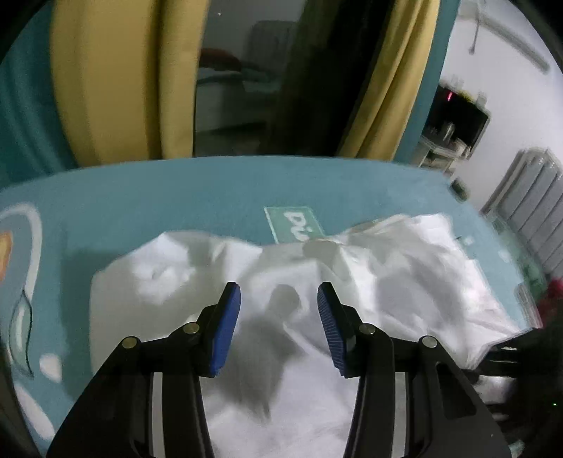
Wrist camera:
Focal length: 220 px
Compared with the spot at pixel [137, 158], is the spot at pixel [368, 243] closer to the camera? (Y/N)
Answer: Y
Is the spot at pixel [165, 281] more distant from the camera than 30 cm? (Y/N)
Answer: N
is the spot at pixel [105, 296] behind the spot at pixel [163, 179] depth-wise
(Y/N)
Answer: N
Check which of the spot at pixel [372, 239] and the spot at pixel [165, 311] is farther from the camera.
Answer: The spot at pixel [372, 239]
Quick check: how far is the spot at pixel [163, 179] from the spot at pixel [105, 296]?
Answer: 17.3 cm
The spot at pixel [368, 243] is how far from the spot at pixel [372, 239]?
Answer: 1.1 cm
